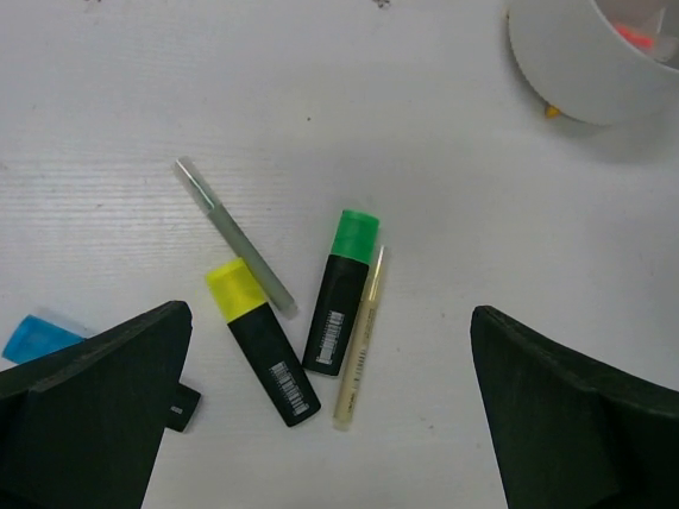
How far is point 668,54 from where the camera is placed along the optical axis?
0.900ft

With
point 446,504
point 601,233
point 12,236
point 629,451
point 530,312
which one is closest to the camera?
point 629,451

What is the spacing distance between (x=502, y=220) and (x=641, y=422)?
0.956ft

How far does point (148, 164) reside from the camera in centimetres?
29.4

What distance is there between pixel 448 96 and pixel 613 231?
0.544 ft

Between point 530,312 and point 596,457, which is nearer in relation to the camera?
point 596,457

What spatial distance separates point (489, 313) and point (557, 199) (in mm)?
259

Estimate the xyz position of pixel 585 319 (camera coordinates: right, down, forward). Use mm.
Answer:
(182, 48, 339)

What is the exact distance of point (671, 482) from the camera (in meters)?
0.058

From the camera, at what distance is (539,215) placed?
347mm

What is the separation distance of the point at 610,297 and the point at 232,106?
309mm

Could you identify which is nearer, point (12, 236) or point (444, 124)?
point (12, 236)

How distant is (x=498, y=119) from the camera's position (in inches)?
13.97

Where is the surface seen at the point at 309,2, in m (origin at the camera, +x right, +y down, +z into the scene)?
(-0.022, -0.184, 0.340)

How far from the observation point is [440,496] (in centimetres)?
29.3

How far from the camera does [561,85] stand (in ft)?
1.060

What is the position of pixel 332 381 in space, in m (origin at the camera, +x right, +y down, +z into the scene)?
(-0.004, 0.080, 0.292)

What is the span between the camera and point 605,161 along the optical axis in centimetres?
36.9

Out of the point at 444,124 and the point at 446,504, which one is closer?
the point at 446,504

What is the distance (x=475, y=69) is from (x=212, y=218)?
0.231 metres

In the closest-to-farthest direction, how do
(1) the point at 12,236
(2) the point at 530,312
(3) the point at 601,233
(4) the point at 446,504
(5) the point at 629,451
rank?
(5) the point at 629,451 → (1) the point at 12,236 → (4) the point at 446,504 → (2) the point at 530,312 → (3) the point at 601,233

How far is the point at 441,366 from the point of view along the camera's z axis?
0.309 m

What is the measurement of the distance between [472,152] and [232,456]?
26.3 centimetres
